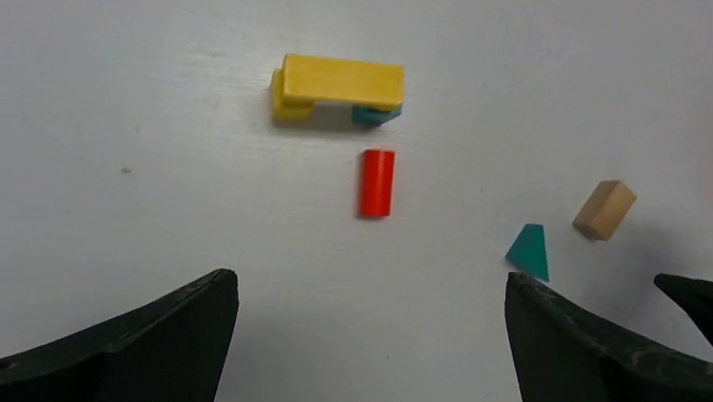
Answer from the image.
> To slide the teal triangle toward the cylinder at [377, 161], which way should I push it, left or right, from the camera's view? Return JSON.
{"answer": "left"}
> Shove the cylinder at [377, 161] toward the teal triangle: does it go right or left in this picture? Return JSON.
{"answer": "right"}
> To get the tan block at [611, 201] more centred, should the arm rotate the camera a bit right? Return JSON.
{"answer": "yes"}
